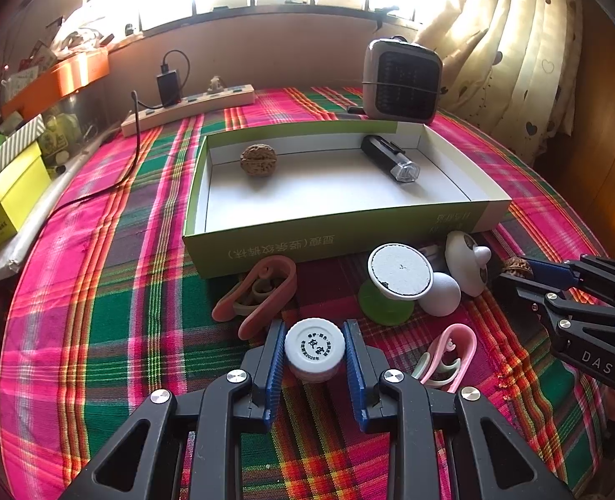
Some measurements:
the surface at (334, 83) or the surface at (286, 304) nearer camera = The surface at (286, 304)
the surface at (204, 342) depth value = 4.8 inches
measured depth of the surface at (457, 114) = 22.5 inches
real distance the surface at (367, 422) to the surface at (334, 83) = 26.6 inches
camera depth of the surface at (167, 82) = 13.0 inches
the surface at (367, 422) distance to camera = 2.4 inches
